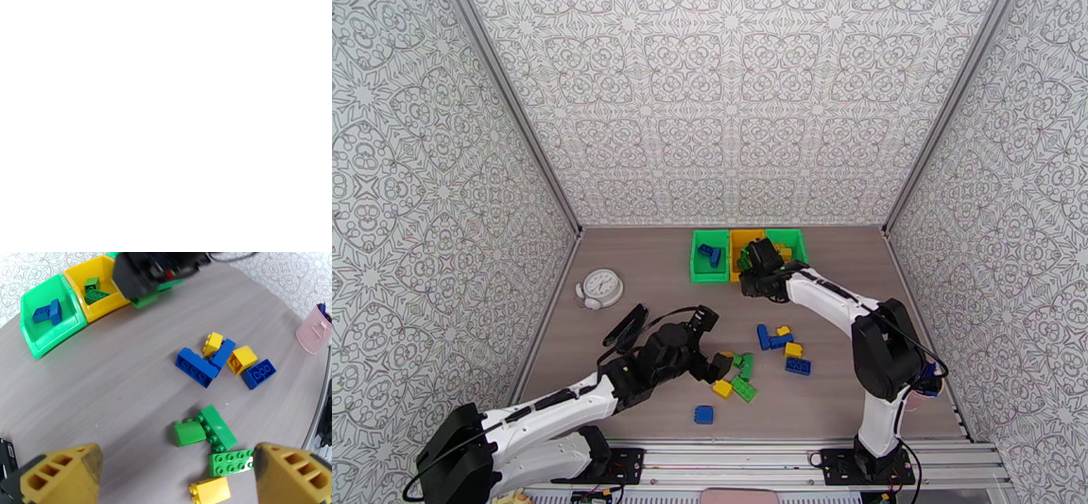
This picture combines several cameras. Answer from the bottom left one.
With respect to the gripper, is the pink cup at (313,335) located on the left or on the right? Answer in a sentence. To reach the pink cup at (313,335), the hand has to go right.
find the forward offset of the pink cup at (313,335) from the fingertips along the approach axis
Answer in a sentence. Along where the gripper points, the separation between its tips and the pink cup at (313,335) is 267 millimetres.
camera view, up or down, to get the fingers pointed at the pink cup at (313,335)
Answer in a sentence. To face the pink cup at (313,335) head-on, the arm should shift in its camera frame up.
